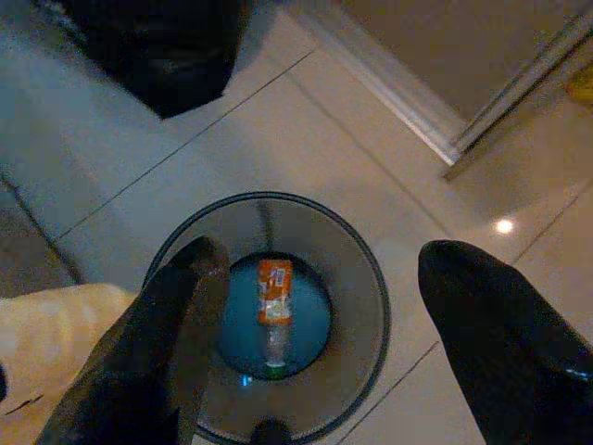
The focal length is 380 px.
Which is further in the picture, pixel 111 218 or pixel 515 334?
pixel 111 218

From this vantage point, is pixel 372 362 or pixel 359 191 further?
pixel 359 191

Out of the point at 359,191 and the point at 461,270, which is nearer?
the point at 461,270

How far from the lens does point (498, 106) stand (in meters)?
0.551

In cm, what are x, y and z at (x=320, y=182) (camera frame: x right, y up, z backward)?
(4.3, 6.6, -68.9)

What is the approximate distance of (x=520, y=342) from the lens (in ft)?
0.203

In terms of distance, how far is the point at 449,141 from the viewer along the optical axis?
2.216 feet

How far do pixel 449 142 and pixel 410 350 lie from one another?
37.0cm

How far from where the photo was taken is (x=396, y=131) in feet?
2.358

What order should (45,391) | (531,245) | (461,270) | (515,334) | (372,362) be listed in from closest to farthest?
1. (515,334)
2. (461,270)
3. (45,391)
4. (372,362)
5. (531,245)

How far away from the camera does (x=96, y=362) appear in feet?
0.197

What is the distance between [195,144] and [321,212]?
37.4 cm

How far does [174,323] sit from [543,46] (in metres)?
0.548

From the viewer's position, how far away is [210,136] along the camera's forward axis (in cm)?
70.5

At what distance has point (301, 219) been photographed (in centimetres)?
46.4

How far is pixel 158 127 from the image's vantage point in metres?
0.710

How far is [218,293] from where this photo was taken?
0.290ft

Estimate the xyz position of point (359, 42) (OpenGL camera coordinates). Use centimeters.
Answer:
(12.0, 34.0, -72.4)

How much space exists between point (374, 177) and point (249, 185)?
230 mm

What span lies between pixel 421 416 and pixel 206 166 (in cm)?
55.2

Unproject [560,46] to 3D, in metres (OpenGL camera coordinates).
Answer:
(0.304, 0.198, -0.433)

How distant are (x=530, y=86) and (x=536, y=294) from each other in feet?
1.740

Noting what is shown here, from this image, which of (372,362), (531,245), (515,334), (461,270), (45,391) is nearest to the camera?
(515,334)
